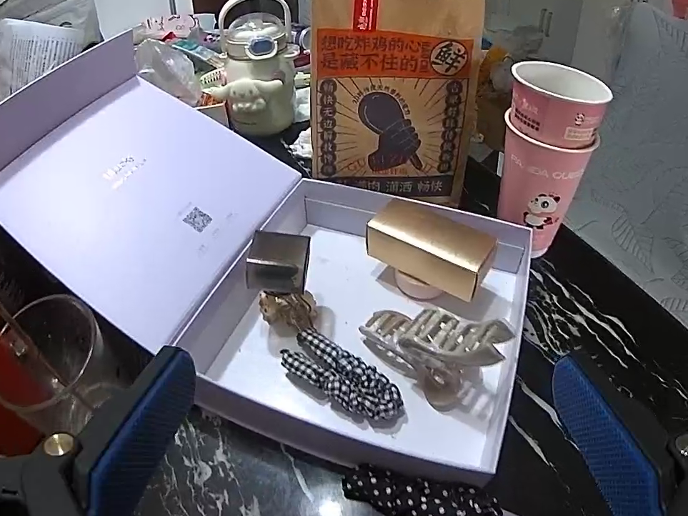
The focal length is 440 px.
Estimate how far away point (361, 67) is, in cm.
36.5
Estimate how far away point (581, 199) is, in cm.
86.1
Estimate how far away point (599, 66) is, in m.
1.517
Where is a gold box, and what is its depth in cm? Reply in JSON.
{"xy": [414, 239], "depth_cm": 34.7}
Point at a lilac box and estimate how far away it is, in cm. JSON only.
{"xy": [140, 200], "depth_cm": 32.3}
